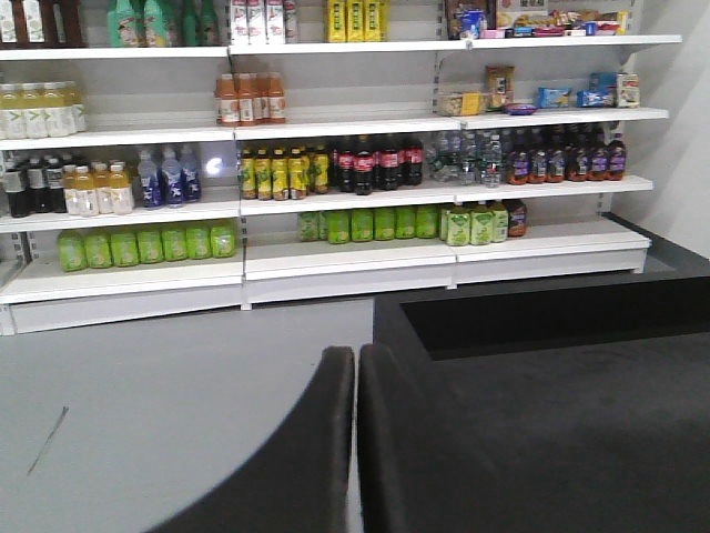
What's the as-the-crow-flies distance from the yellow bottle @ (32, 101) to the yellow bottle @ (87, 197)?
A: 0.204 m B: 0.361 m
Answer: B: 0.361 m
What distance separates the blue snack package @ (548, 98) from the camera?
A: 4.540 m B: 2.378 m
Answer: B: 2.378 m
